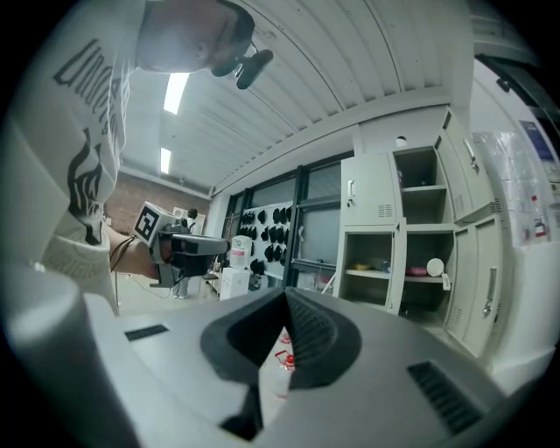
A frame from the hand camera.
the spot at 302,199 depth	6.4 ft
the lockers at 395,235 range from camera	1.7 ft
the spot at 323,190 depth (from camera)	6.1 ft
lens-to-spot at 344,128 distance	4.3 ft
the spot at 248,241 camera distance	6.0 ft
farthest of the spot at 234,225 and the spot at 208,248	The spot at 234,225
the spot at 264,111 distance from lens	4.7 ft
